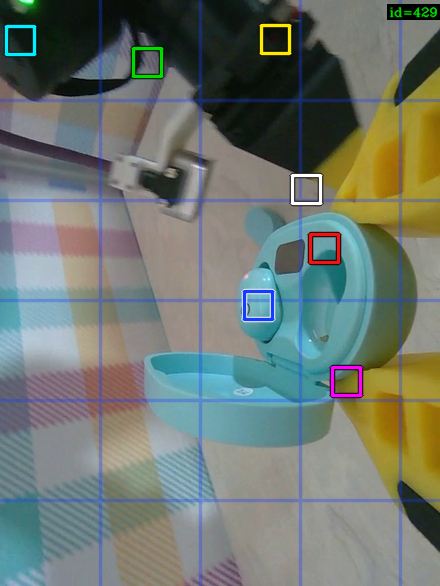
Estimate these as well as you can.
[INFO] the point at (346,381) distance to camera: 7.7 cm
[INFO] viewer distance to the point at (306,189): 42.2 cm
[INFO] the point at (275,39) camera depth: 17.0 cm
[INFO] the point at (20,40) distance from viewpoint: 15.4 cm
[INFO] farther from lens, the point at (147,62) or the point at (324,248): The point at (147,62)
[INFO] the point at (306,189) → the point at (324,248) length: 37.0 cm
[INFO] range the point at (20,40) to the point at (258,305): 15.9 cm
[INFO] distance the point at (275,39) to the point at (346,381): 16.9 cm
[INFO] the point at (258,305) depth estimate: 9.7 cm
